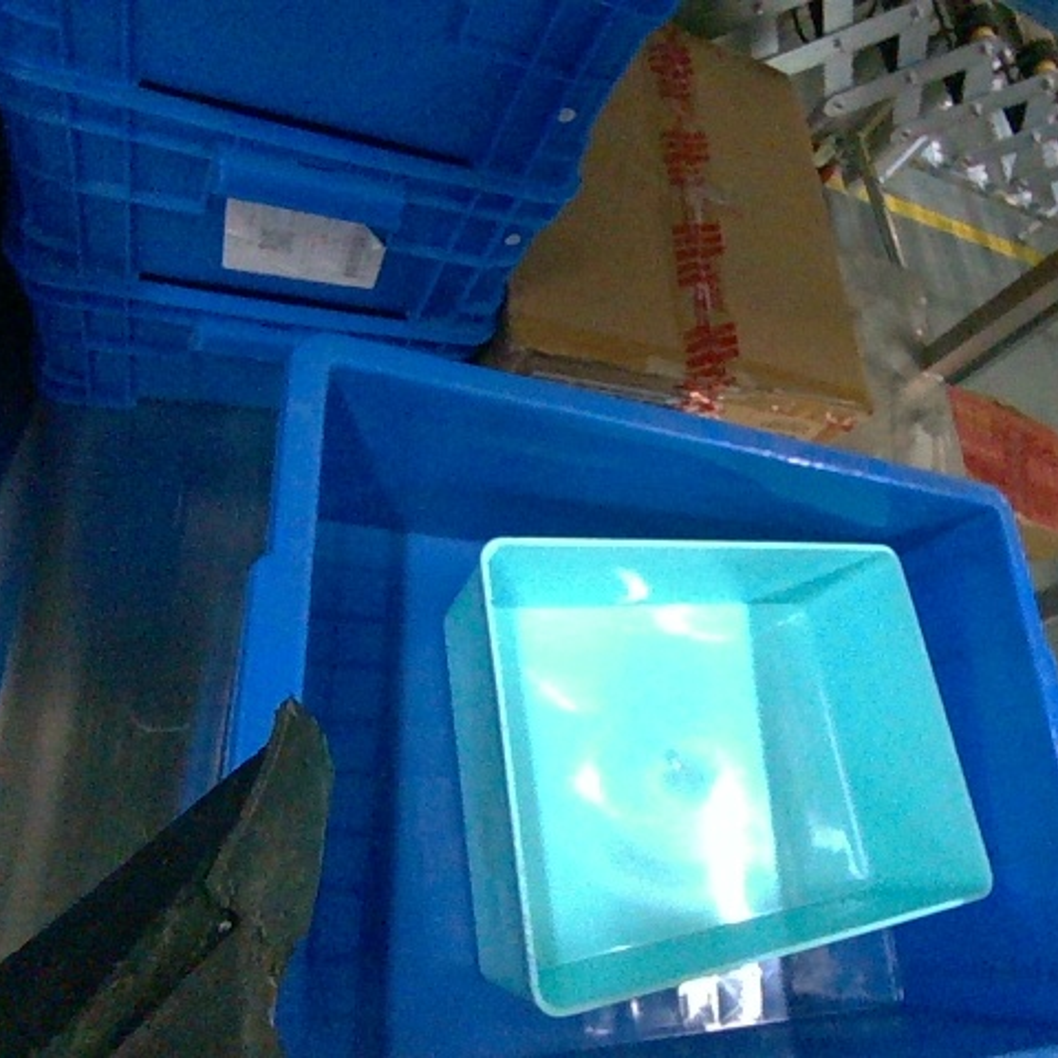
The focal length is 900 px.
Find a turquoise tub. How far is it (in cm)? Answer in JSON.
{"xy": [710, 761], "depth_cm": 62.8}
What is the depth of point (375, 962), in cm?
48.6
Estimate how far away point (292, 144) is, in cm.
47.8
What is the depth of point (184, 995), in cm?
7.1
